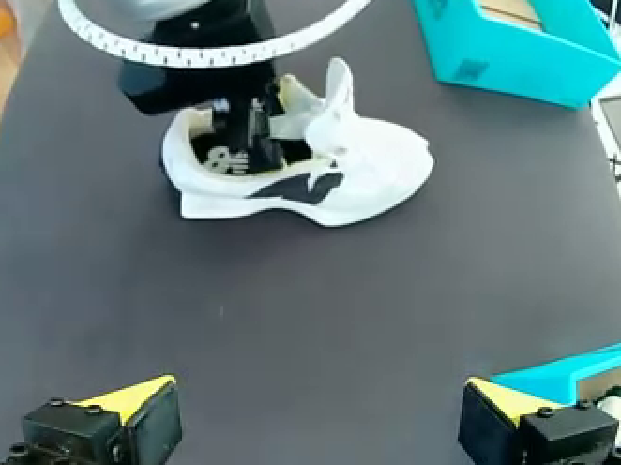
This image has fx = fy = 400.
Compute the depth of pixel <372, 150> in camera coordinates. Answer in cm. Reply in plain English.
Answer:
Looking through the camera, pixel <372, 150> is about 38.4 cm away.
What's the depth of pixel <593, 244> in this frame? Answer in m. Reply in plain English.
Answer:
Pixel <593, 244> appears at a camera distance of 0.481 m.
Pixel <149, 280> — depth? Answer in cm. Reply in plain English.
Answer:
Pixel <149, 280> is at a depth of 39.3 cm.
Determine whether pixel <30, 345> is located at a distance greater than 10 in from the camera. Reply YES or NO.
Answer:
YES
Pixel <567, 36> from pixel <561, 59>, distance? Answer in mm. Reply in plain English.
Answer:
Pixel <567, 36> and pixel <561, 59> sit about 191 mm from each other.
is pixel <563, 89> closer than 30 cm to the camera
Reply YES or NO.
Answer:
NO
